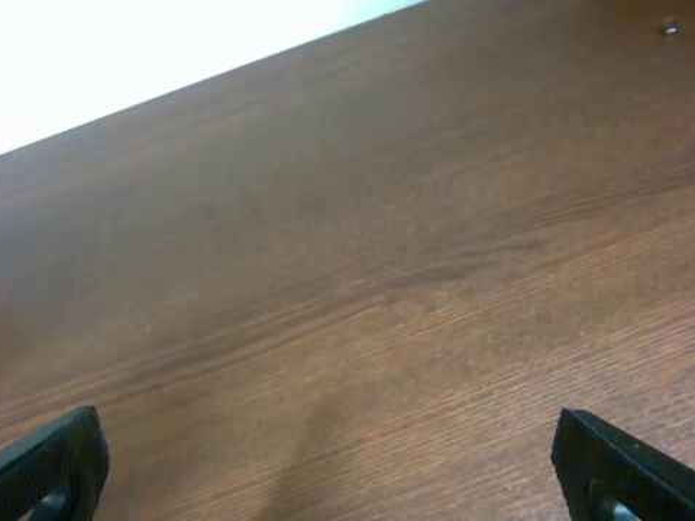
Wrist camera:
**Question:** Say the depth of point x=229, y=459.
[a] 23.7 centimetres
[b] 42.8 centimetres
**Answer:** [a] 23.7 centimetres

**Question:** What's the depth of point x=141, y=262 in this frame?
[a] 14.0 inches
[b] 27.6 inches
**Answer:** [a] 14.0 inches

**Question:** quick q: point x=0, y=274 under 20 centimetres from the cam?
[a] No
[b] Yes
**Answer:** [a] No

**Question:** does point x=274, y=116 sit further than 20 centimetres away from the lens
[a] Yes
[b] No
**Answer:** [a] Yes

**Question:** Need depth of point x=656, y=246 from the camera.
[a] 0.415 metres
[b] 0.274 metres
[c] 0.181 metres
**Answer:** [b] 0.274 metres

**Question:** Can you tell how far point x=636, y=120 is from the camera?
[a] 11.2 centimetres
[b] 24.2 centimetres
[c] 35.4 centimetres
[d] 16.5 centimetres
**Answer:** [c] 35.4 centimetres

